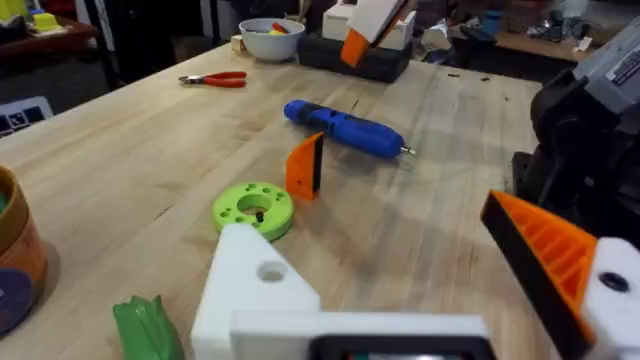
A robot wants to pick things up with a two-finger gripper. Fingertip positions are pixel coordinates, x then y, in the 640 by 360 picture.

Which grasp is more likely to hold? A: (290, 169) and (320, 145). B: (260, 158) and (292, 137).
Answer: A

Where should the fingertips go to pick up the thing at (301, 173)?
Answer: [[279, 150], [329, 166]]

